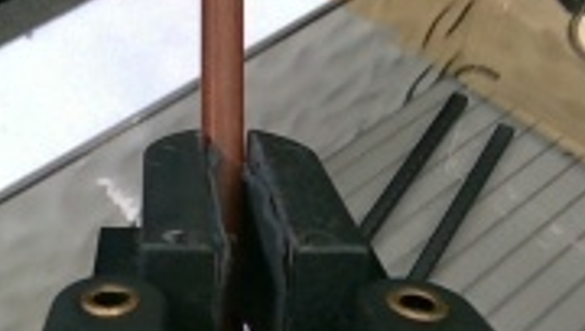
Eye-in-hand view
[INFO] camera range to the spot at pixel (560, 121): 290 mm.
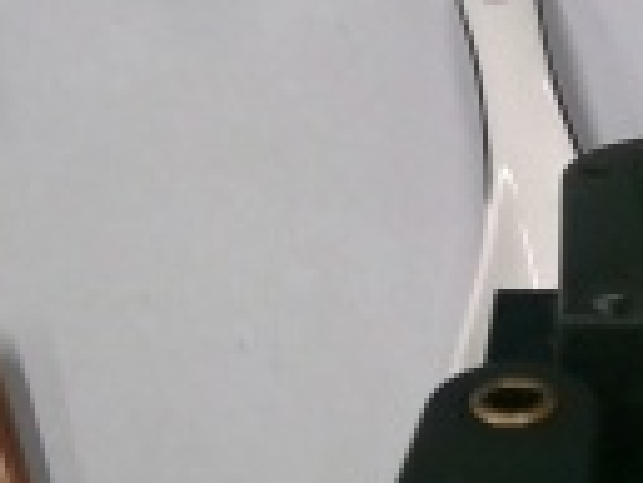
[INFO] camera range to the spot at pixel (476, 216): 197 mm.
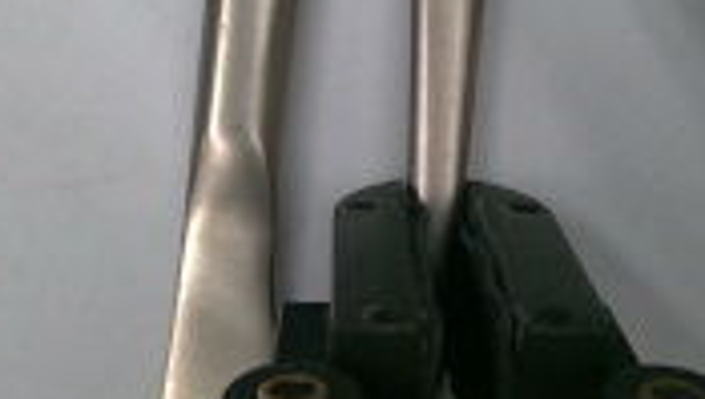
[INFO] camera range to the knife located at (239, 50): 104 mm.
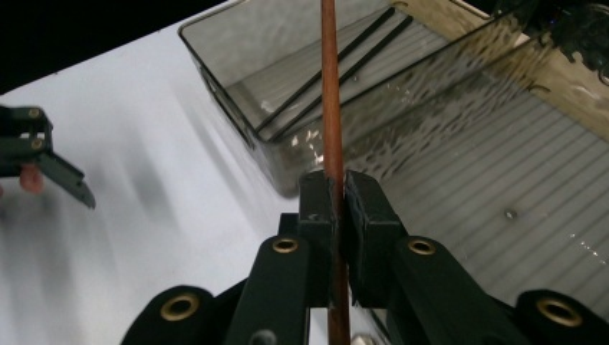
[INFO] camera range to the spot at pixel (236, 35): 291 mm.
